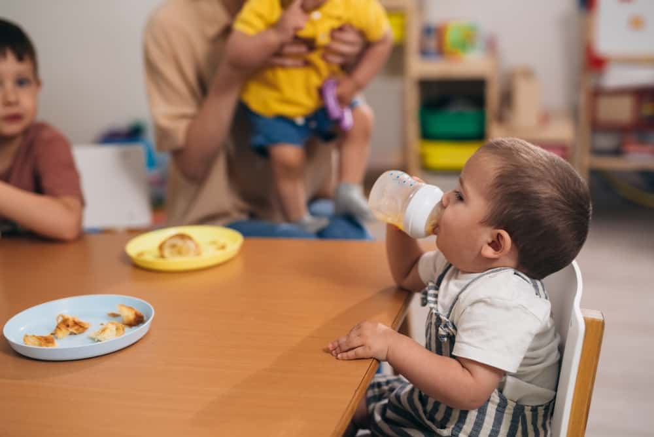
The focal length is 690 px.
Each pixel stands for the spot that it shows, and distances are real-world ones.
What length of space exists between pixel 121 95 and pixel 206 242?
2866 millimetres

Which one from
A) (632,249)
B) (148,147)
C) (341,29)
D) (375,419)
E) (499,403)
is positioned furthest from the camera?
(148,147)

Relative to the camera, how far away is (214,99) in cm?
163

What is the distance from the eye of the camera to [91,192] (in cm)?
204

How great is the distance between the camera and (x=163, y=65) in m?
1.69

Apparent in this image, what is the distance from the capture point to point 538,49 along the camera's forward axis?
3.69 metres

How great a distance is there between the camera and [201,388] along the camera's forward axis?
785mm

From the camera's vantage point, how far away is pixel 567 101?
12.2ft

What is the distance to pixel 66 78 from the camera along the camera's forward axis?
3.96 metres

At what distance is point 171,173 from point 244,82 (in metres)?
0.35

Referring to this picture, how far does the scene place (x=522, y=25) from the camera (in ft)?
12.1

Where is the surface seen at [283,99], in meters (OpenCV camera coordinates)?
(-0.10, -0.28, 1.66)

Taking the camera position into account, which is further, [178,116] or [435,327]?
[178,116]

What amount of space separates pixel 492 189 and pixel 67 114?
3598mm

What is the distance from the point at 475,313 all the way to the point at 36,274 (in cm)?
76

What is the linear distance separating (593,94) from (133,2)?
2473 mm

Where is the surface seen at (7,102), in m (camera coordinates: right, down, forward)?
(-0.69, -0.25, 1.51)

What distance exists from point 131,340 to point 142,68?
3.22 meters

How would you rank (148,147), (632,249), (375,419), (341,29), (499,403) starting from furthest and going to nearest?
(148,147)
(632,249)
(341,29)
(375,419)
(499,403)

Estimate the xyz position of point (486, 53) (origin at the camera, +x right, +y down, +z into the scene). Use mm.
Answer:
(839, -865, 3646)

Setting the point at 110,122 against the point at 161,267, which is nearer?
the point at 161,267

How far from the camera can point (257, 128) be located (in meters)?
1.67

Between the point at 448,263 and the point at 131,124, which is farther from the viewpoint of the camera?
the point at 131,124
